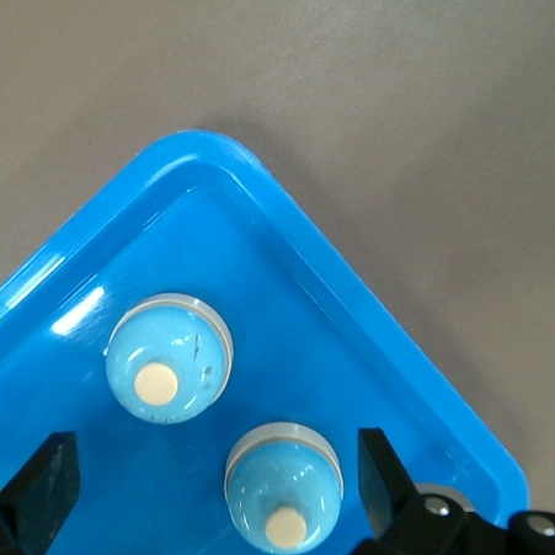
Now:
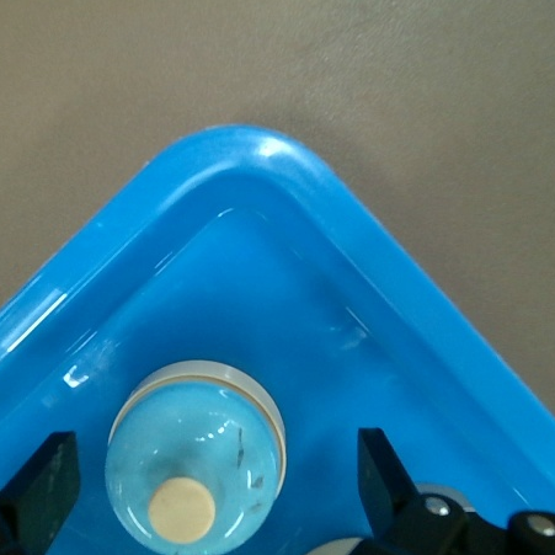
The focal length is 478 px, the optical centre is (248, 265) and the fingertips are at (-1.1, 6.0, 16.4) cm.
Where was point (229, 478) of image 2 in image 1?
[188, 366]
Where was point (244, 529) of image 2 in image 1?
[197, 405]
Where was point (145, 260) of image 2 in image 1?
[135, 221]
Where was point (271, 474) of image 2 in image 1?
[218, 366]
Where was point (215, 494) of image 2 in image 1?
[178, 374]
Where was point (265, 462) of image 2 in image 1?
[213, 358]
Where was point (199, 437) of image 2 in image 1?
[170, 341]
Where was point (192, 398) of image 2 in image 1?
[167, 316]
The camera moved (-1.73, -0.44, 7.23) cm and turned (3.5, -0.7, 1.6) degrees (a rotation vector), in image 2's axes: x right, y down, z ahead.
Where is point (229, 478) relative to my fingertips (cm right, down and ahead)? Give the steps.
In image 1: (188, 366)
Lens distortion: small
With the camera's turn undone = (188, 366) rotated by (-3.5, 0.7, -1.6) degrees = (196, 398)
Disparity in y = 398 - 478 = -80 px
Pixels from centre = 398 - 265 = 133 px
Depth = (focal length * move down - pixels from centre * move ahead) / disparity = (478 * (-0.44) - 133 * 7.23) / (-80) = (-210.32 - 961.59) / (-80) = -1171.91 / (-80) = 14.6 cm
Right of the camera = (x - centre x) * depth / focal length = (229 - 248) * 14.6 / 478 = -0.6 cm
Down from the camera = (y - centre y) * depth / focal length = (478 - 265) * 14.6 / 478 = 6.5 cm
From the fingertips = (right, down, depth) - fingertips = (-0.6, 6.5, 14.6) - (-1.1, 6.0, 16.4) = (0.5, 0.5, -1.8) cm
Between the fingers? yes
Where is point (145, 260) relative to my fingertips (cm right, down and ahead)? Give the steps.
In image 1: (135, 221)
Lens distortion: small
With the camera's turn undone = (135, 221) rotated by (-3.5, 0.7, -1.6) degrees = (141, 253)
Disparity in y = 253 - 260 = -7 px, too small to triangulate
Depth by eye: about 16.0 cm
Right of the camera = (x - centre x) * depth / focal length = (145 - 248) * 16.0 / 478 = -3.4 cm
Down from the camera = (y - centre y) * depth / focal length = (260 - 265) * 16.0 / 478 = -0.2 cm
From the fingertips = (right, down, depth) - fingertips = (-3.4, -0.2, 16.0) - (-1.1, 6.0, 16.4) = (-2.3, -6.2, -0.4) cm
Between the fingers? no
